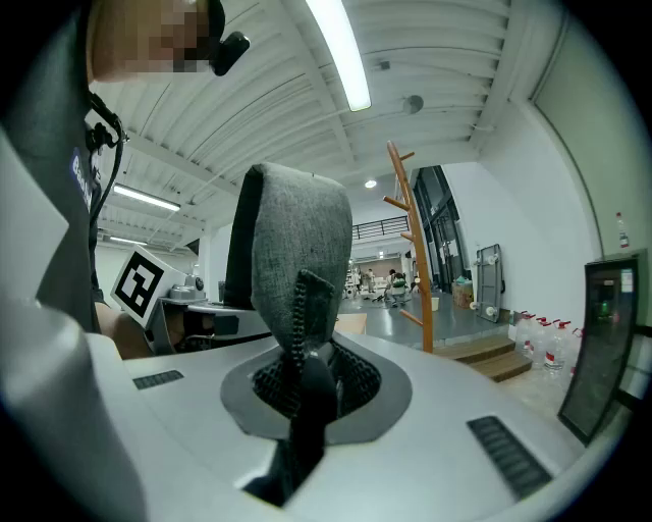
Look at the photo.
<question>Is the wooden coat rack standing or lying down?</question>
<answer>Standing upright</answer>
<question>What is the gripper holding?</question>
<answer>A grey fabric item</answer>
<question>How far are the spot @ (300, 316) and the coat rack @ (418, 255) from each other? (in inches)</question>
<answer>19.1 inches</answer>
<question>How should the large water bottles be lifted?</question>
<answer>Grip each one firmly and keep it upright, as it may be heavy.</answer>
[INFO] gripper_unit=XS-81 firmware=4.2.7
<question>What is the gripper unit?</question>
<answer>The gripper unit is XS-81.</answer>
